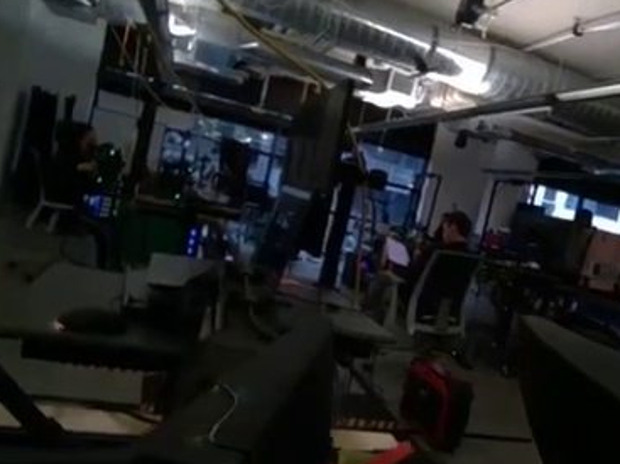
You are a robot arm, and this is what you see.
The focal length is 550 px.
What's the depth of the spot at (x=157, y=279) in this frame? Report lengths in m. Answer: It's roughly 1.188 m from the lens.
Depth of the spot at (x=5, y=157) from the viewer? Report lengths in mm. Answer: It's roughly 5554 mm from the lens.
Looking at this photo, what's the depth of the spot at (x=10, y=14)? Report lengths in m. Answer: 5.546 m.
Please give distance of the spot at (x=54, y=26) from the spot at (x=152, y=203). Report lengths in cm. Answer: It's about 296.3 cm.
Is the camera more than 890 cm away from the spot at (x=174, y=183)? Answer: Nope.
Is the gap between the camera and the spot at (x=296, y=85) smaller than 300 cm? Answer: Nope.
